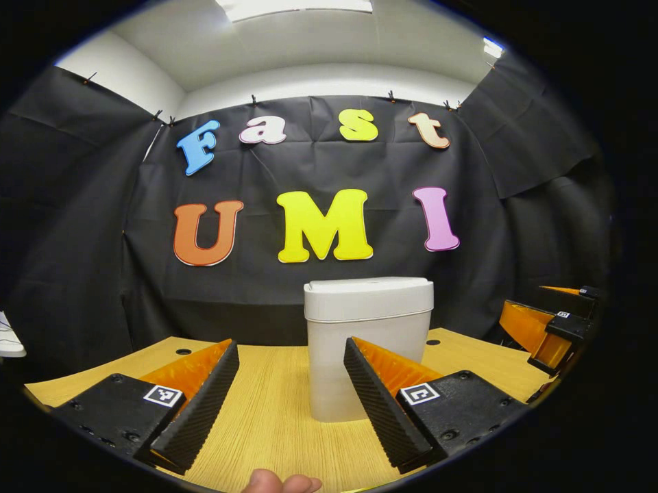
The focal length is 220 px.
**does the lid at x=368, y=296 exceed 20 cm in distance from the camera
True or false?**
True.

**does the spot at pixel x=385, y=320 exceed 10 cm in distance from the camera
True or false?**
True.

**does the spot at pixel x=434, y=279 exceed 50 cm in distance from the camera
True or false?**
True.

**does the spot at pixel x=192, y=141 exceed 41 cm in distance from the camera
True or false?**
True.

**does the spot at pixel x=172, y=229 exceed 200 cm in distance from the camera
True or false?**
False.

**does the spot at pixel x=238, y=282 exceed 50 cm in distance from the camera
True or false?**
True.

